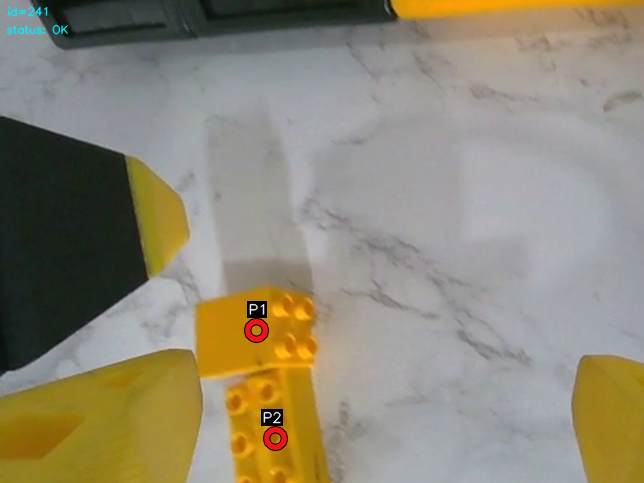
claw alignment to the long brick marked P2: Left by 4cm and down by 12cm
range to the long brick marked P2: 22cm
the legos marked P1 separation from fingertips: 15cm
